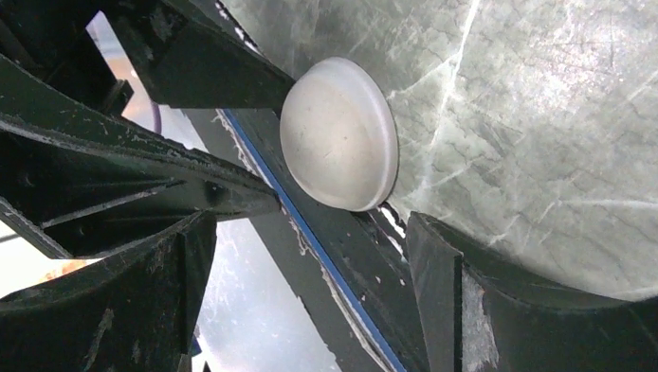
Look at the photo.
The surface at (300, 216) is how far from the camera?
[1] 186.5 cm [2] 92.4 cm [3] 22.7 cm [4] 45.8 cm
3
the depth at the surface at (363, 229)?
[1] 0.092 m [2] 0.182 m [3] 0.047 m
2
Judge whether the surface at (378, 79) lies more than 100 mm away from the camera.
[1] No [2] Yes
2
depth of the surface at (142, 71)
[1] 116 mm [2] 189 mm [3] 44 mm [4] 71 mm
2
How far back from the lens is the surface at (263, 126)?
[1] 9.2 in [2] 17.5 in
1
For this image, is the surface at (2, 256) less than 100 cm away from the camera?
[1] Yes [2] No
2
